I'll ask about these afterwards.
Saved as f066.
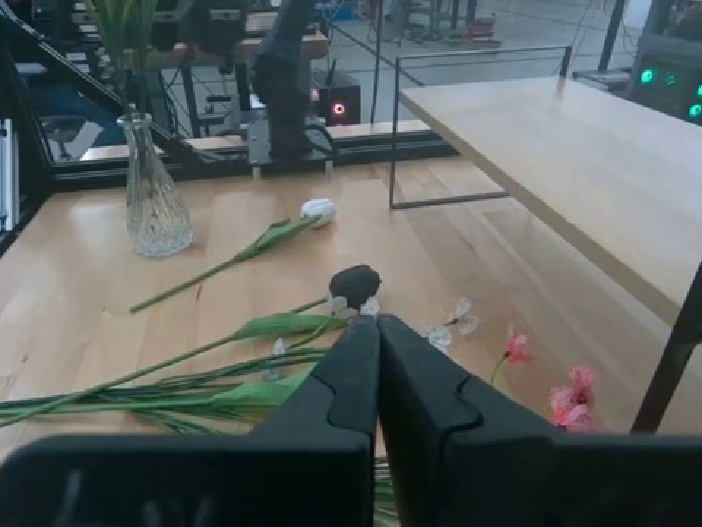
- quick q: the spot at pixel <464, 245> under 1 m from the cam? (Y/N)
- Y.
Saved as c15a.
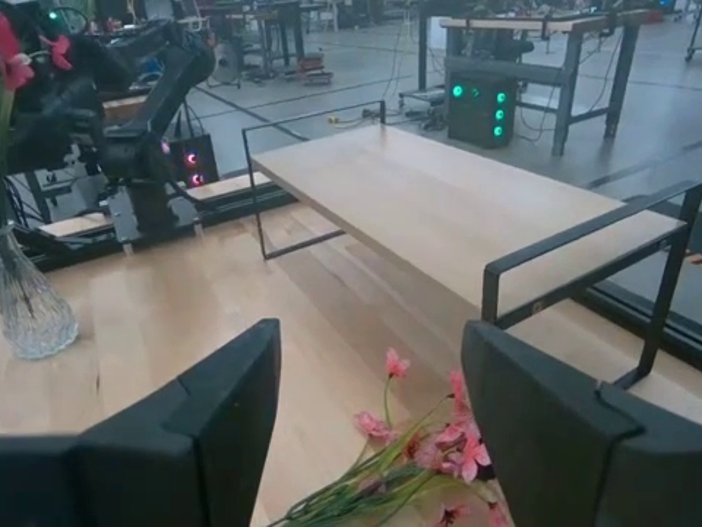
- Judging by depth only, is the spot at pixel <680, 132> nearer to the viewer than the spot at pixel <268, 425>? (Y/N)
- N.
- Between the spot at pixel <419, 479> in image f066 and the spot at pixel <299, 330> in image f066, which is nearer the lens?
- That would be the spot at pixel <419, 479> in image f066.
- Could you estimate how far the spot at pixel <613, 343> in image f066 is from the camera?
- The depth is 0.400 m.
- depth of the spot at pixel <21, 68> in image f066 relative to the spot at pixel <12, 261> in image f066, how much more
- 0.087 m, approximately.
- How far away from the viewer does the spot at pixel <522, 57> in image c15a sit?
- 3.547 m.
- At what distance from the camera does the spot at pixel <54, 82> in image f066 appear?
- That's 0.639 m.
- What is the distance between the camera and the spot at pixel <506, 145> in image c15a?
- It's roughly 3.665 m from the lens.
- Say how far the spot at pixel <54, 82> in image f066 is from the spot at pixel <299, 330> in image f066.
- Somewhere around 0.538 m.
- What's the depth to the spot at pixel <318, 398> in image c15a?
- The depth is 0.432 m.
